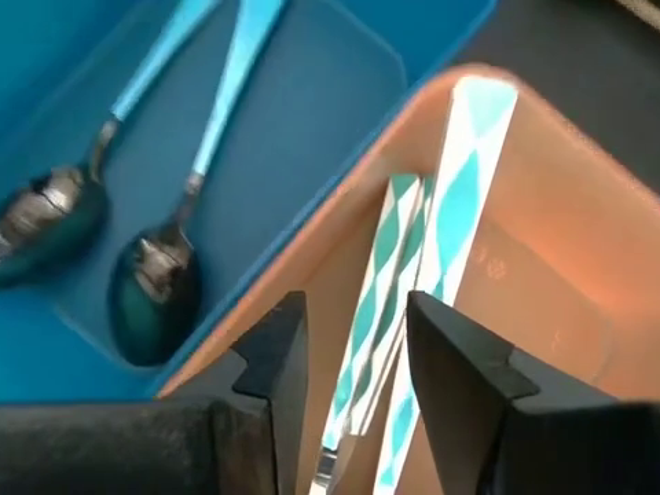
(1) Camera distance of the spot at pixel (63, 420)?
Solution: 1.4 inches
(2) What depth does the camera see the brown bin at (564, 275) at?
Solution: 6.9 inches
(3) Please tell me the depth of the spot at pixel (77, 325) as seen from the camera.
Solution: 6.6 inches
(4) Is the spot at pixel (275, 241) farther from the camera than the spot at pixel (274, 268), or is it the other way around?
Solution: the spot at pixel (275, 241)
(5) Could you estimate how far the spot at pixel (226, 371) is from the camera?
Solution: 2.7 inches
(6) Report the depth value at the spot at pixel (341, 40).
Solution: 7.3 inches
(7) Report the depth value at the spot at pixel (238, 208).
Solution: 6.9 inches
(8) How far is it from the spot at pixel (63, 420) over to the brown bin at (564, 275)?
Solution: 7.1 inches
